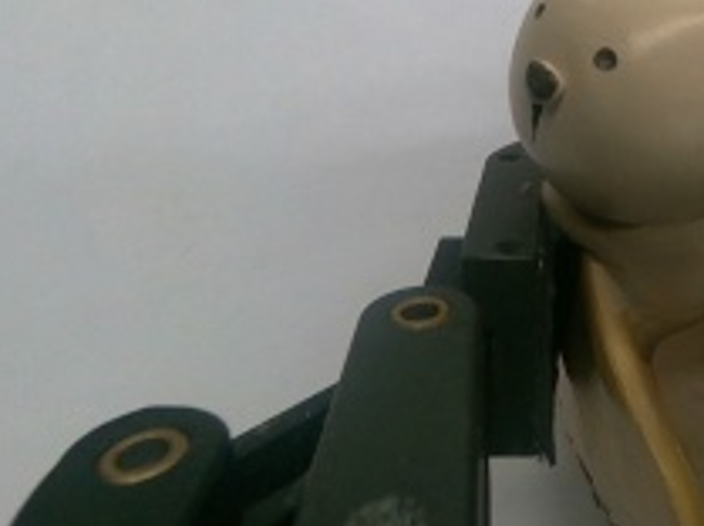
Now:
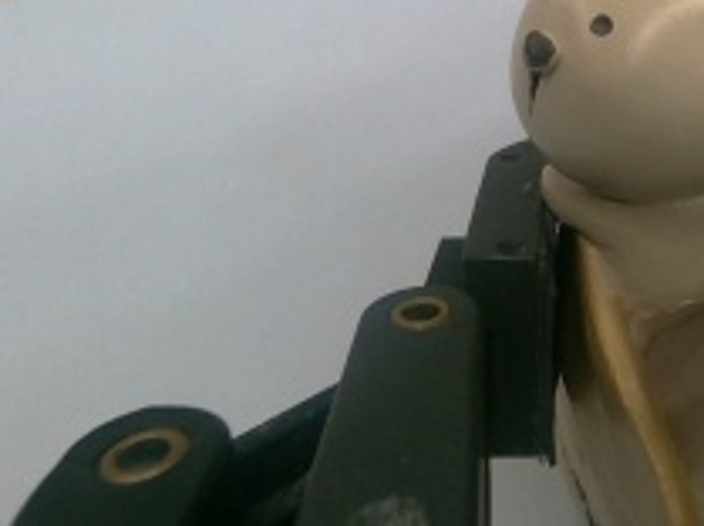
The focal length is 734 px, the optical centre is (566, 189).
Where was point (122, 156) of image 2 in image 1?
out of view
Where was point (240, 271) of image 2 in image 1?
out of view
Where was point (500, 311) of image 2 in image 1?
on the gripper
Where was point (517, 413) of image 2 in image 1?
on the gripper
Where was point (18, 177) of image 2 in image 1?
out of view
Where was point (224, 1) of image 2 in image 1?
out of view
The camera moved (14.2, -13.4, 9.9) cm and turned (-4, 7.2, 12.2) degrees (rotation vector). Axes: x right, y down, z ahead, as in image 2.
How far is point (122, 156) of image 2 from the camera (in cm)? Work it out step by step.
Match in image 1: out of view, so can't triangulate
Depth ≈ 16.7 cm
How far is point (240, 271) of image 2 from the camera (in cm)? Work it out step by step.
Match in image 1: out of view, so can't triangulate
Depth ≈ 15.4 cm
